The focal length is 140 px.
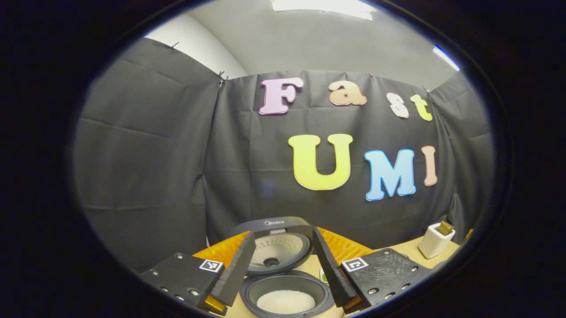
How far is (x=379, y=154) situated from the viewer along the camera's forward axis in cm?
66.8

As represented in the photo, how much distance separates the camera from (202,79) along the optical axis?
755 millimetres

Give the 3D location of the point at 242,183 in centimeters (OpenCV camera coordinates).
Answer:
(-22.4, 14.0, 74.1)

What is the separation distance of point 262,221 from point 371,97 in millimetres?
1008

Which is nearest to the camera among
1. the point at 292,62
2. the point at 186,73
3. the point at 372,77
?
the point at 186,73

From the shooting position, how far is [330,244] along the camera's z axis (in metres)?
0.101

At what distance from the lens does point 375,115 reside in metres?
0.707

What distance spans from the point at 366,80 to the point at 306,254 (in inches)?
48.45

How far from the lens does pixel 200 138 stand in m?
0.759

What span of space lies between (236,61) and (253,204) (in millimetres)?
2697

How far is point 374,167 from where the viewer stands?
66.4 cm

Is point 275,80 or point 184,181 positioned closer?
point 184,181

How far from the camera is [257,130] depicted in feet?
2.614

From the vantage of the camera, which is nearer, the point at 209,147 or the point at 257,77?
the point at 209,147

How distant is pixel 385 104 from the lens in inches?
27.68

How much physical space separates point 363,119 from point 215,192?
39.76 inches

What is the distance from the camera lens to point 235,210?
72.3 centimetres

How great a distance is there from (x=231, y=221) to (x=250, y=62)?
280.4cm

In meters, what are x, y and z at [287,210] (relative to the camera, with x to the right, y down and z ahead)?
(0.019, 0.296, 0.694)

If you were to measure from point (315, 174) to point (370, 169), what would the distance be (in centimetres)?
31.9

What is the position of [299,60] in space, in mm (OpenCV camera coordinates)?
(272, -1982, 1856)

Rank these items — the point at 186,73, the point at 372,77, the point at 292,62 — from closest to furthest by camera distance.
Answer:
the point at 186,73 → the point at 372,77 → the point at 292,62

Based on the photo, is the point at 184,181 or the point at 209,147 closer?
the point at 184,181
